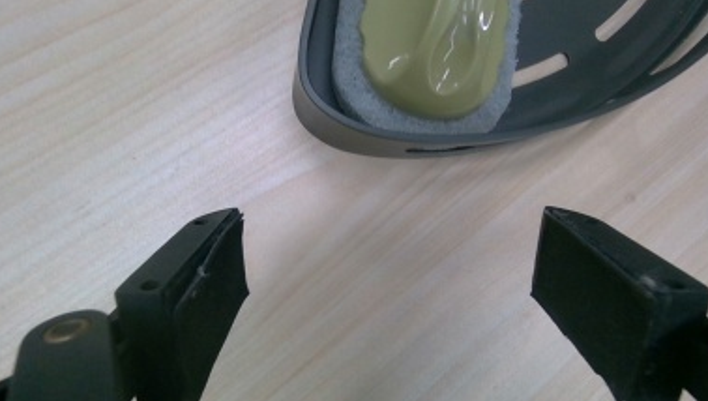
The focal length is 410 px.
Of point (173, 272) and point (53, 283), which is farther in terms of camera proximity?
point (53, 283)

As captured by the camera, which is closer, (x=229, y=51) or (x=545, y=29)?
(x=229, y=51)

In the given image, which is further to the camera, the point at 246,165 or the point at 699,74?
the point at 699,74

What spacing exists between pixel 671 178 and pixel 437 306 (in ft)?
0.491

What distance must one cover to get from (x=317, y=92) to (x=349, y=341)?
0.358 ft

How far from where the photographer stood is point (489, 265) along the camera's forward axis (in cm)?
19.8

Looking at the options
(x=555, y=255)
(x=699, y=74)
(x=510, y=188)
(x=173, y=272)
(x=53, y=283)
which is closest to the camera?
(x=173, y=272)

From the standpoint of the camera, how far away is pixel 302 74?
14.3 centimetres

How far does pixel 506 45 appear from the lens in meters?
0.176

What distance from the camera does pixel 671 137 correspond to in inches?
8.75

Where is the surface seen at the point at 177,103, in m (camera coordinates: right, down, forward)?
(-0.076, -0.041, 0.174)

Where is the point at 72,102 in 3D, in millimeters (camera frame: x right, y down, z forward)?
(-116, -41, 166)

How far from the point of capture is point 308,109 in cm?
16.2

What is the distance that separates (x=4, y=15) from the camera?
0.163m

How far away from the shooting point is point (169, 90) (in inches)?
6.84

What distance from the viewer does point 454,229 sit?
0.641 feet

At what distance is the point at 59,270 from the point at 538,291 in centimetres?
17.5

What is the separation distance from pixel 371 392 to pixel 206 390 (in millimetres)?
72

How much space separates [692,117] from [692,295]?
21.9cm

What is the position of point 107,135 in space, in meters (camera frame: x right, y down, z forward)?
(-0.103, -0.027, 0.168)

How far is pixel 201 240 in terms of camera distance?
7.8 centimetres

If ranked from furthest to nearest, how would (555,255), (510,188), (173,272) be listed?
(510,188) > (555,255) > (173,272)
